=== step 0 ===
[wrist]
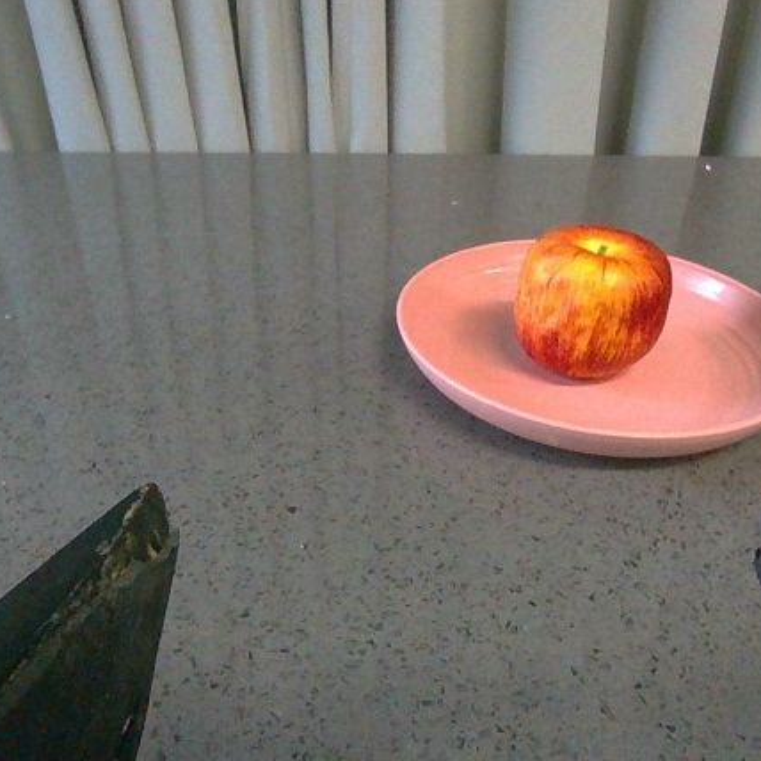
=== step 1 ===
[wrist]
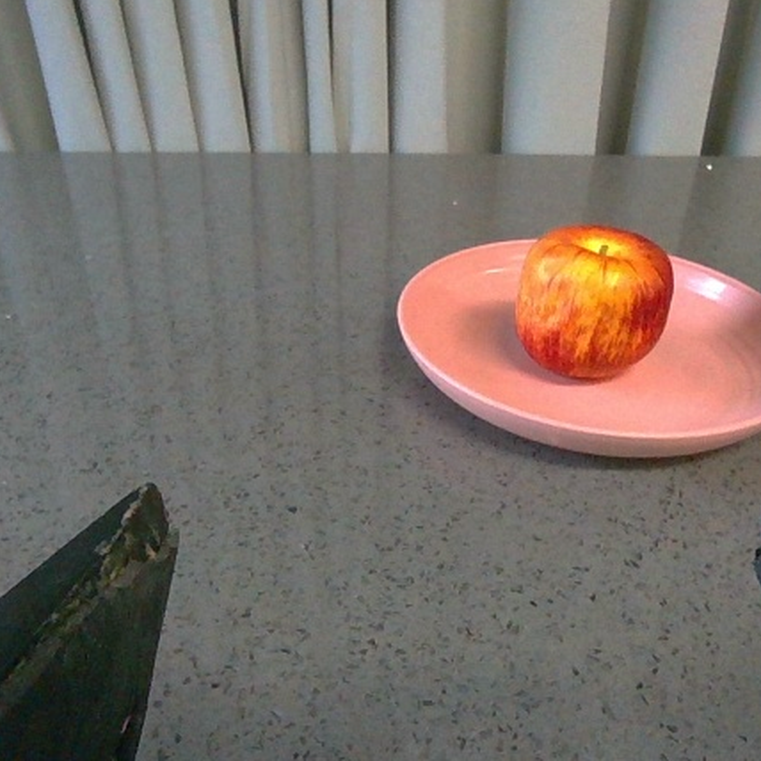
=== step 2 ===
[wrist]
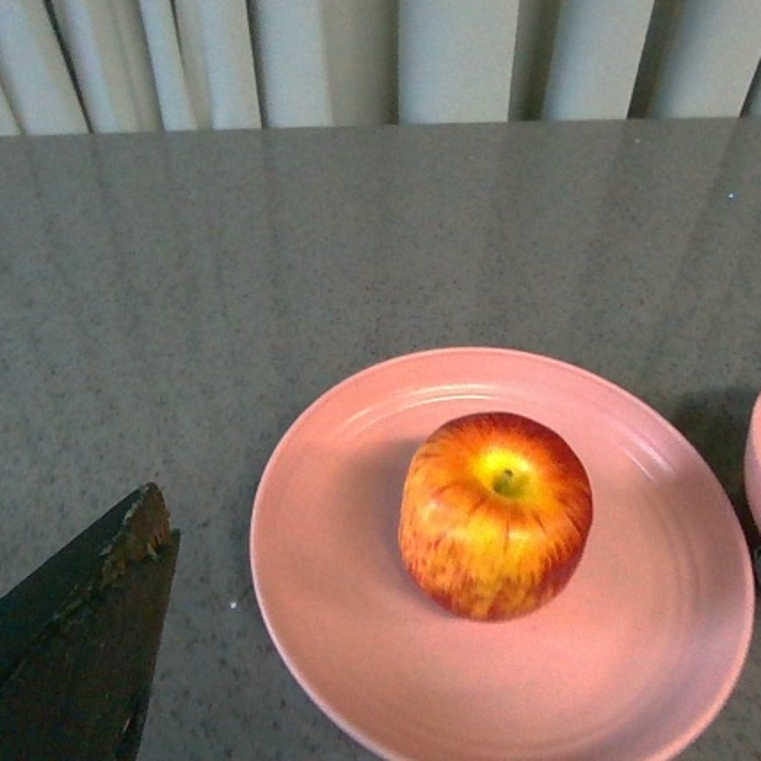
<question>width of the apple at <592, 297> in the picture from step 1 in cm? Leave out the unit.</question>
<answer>6.7</answer>
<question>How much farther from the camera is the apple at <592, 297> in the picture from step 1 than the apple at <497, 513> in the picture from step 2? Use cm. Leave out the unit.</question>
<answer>6.8</answer>
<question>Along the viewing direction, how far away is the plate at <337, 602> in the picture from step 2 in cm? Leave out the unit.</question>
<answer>27.6</answer>
